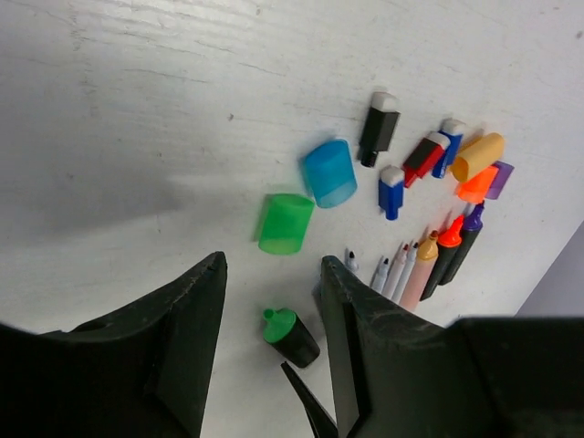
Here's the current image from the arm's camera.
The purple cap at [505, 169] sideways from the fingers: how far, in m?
Right by 0.191 m.
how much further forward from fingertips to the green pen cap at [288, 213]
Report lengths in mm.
41 mm.
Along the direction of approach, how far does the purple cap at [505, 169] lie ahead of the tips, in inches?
5.7 in.
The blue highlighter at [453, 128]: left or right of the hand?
Right.
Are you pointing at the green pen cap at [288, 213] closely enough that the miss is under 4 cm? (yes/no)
Yes.
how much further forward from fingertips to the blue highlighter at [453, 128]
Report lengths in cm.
11.5 cm.
